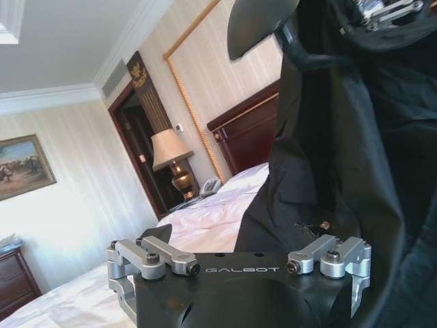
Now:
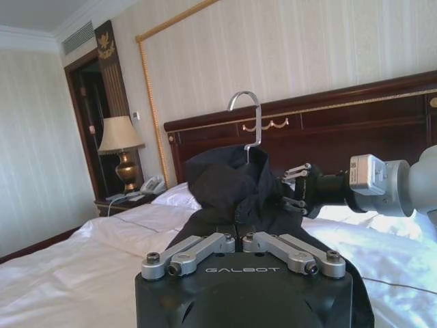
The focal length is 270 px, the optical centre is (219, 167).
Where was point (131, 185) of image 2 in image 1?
[189, 193]
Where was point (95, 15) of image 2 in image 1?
[124, 52]
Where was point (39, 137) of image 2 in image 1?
[100, 175]
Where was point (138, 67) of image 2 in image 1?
[171, 82]
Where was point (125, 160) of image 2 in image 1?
[179, 171]
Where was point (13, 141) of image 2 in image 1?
[80, 183]
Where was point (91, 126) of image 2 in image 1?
[141, 155]
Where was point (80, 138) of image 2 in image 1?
[133, 167]
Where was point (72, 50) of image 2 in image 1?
[111, 91]
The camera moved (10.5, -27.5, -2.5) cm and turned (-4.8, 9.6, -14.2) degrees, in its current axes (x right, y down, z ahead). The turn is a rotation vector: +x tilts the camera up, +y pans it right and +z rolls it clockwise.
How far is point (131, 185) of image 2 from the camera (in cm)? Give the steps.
In image 1: (189, 193)
Lens distortion: small
Without the rotation = (189, 193) rotated by (4.8, -9.6, 14.2) degrees = (140, 157)
Disparity in y = 157 - 185 = -28 px
Pixels from centre = 157 - 167 = -10 px
Depth = (focal length * move down - pixels from centre * move ahead) / disparity = (270 * (-27.5) - (-10) * (-2.5)) / (-28) = (-7425 - 25) / (-28) = -7450 / (-28) = 266.1 cm
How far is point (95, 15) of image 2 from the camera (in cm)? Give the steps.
In image 1: (124, 52)
Lens distortion: small
Without the rotation = (124, 52) rotated by (4.8, -9.6, 14.2) degrees = (103, -13)
Disparity in y = -13 - 15 = -28 px
Pixels from centre = -13 - 167 = -180 px
Depth = (focal length * move down - pixels from centre * move ahead) / disparity = (270 * (-27.5) - (-180) * (-2.5)) / (-28) = (-7425 - 450) / (-28) = -7875 / (-28) = 281.2 cm
